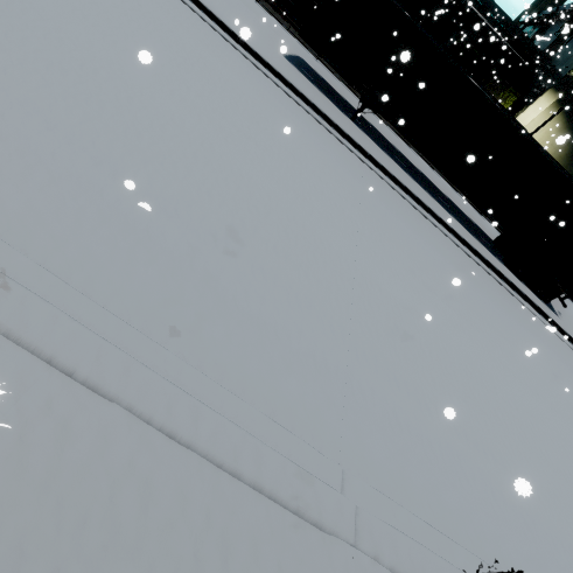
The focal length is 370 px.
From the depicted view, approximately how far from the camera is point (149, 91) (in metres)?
6.15

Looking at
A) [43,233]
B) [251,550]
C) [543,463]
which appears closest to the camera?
[251,550]

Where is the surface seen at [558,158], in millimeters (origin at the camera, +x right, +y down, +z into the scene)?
(22167, -10533, 29805)

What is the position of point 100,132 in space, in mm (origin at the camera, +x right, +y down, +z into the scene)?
(-2400, -2006, 4709)

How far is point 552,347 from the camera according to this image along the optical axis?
13.0 m

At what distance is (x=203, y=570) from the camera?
96.1 inches

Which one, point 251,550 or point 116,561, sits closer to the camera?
point 116,561

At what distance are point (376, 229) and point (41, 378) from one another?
25.8ft

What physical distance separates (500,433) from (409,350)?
2.22 metres

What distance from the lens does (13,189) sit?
3.44 m

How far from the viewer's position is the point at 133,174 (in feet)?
15.3

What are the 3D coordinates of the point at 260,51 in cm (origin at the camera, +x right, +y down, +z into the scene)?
(-82, -759, 1156)

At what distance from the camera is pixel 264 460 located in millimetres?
3120

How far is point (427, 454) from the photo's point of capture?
5034mm

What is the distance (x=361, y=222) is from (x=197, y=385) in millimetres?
6373

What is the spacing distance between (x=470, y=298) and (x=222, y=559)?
32.3 ft

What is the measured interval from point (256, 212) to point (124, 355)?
3603 mm

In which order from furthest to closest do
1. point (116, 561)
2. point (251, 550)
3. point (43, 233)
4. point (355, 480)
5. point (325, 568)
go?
1. point (355, 480)
2. point (43, 233)
3. point (325, 568)
4. point (251, 550)
5. point (116, 561)

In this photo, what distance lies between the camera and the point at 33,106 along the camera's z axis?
4221 mm

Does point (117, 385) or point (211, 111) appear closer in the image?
point (117, 385)

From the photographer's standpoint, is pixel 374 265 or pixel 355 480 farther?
pixel 374 265

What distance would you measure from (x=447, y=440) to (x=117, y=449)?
4.69m

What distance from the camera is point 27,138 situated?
3.90 metres
